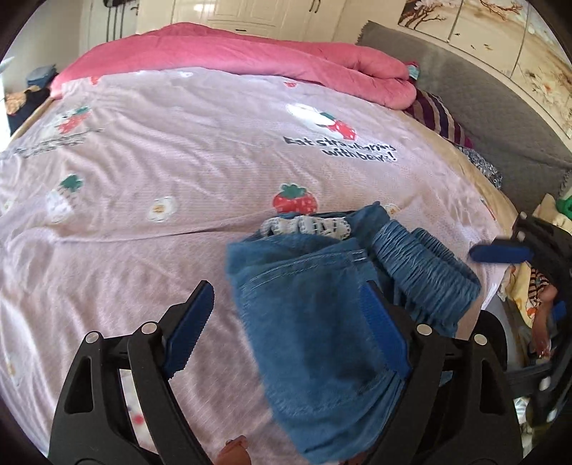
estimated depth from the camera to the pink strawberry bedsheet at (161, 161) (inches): 9.5
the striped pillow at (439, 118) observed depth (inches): 33.0
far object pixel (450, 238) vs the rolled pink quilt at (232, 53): rolled pink quilt at (232, 53)
